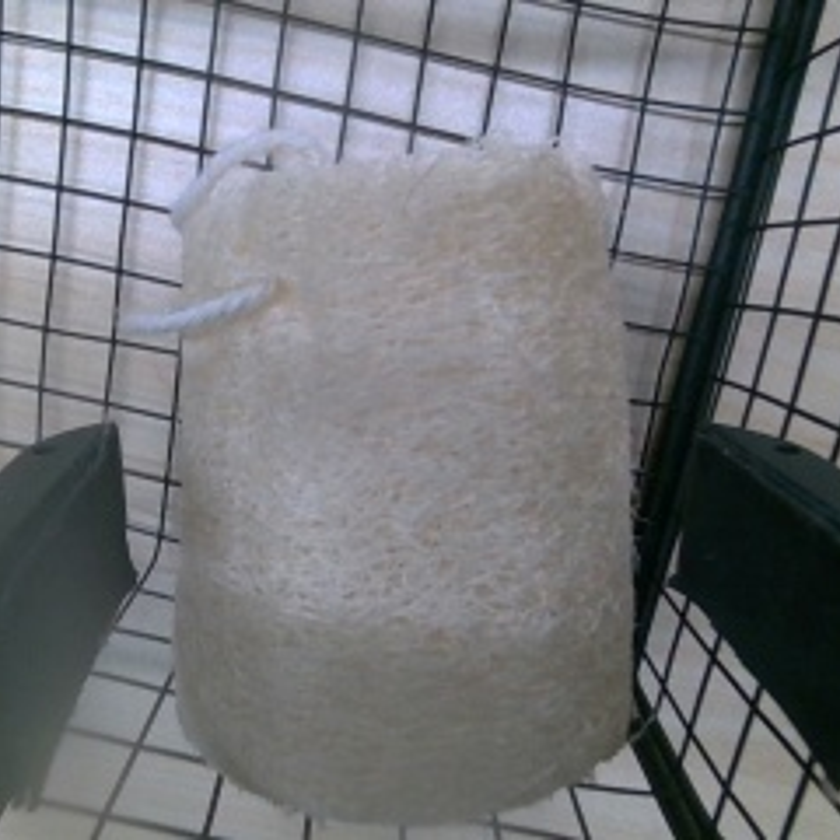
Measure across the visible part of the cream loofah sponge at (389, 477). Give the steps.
Physical span ~ 5.6 cm
Edges: (183, 486), (627, 468)
Span in pixels = sqrt((627 - 183)**2 + (486 - 468)**2) = 444 px
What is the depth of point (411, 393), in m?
0.085
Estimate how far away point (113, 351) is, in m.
0.149
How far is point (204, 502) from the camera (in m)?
0.095
